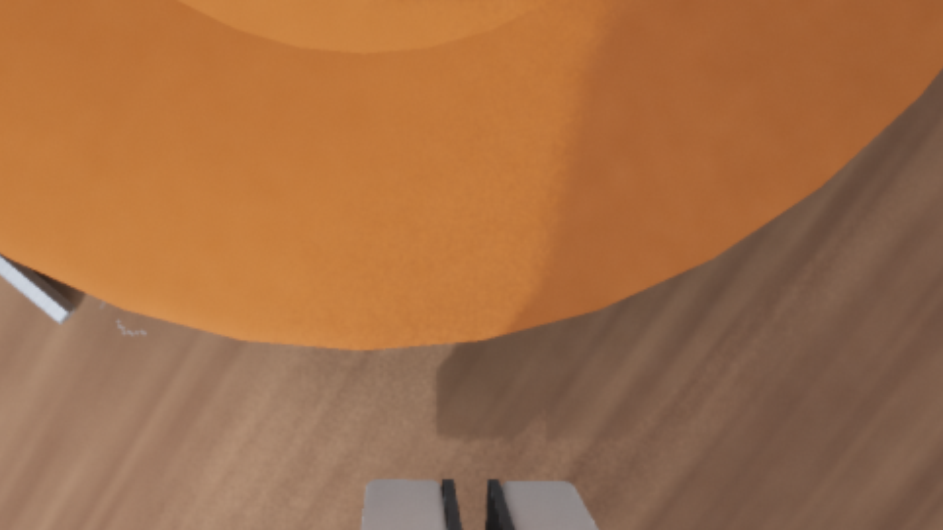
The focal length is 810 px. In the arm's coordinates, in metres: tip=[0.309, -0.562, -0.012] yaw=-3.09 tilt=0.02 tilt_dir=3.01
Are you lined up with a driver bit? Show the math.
Driver bit: at (2, 266)
Going straight down, the gripper lands at: (459, 478)
Offset right in the picture ≈ -0.068 m
Offset up in the picture ≈ 0.034 m
Picture right, in the arm's axes = (cos(yaw), sin(yaw)) = (cos(-3.09), sin(-3.09)) = (-0.999, -0.052)
Picture up, in the arm's axes = (-sin(yaw), cos(yaw)) = (0.052, -0.999)
Move = offset right × picture right + offset up × picture up = -0.068 × (-0.999, -0.052) + 0.034 × (0.052, -0.999) = (0.070, -0.030) m
New position = tip + move = (0.309, -0.562) + (0.070, -0.030) = (0.379, -0.592) m
Length of the move = √(0.070² + (-0.030)²) = 0.076 m
Lined up (within 0.02 m)? 0.076 ≥ 0.02, so no
